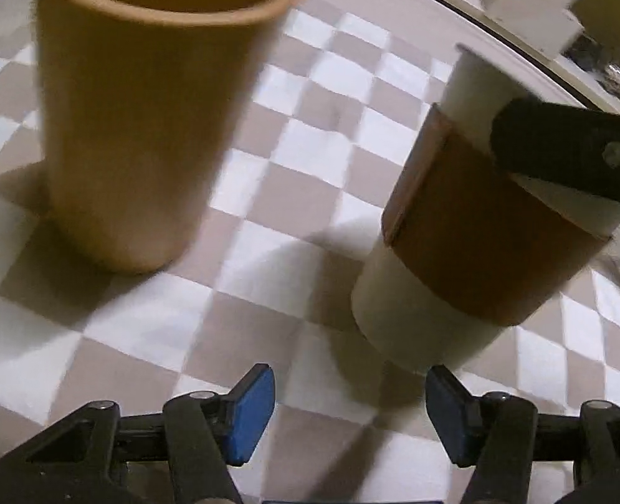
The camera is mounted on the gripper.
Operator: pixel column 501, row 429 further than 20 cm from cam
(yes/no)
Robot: no
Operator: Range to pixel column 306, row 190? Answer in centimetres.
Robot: 23.5 cm or so.
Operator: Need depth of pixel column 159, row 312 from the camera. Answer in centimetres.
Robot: Estimated at 17.7 cm.
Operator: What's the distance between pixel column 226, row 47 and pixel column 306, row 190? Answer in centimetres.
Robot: approx 14.1 cm
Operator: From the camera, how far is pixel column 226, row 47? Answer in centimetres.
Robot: 9.6 cm.
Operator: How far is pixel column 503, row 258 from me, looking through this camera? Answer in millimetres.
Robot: Roughly 127 mm.
